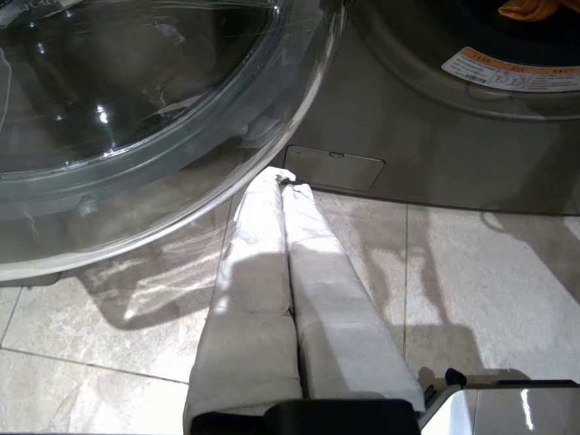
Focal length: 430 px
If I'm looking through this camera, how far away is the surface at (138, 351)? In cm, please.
70.5 cm
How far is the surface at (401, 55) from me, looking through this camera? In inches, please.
21.2 in
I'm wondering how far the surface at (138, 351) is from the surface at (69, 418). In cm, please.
14.8 cm
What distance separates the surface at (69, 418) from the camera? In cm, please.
65.3 cm
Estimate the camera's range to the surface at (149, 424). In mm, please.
664 mm
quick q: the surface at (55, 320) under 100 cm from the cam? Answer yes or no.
Yes
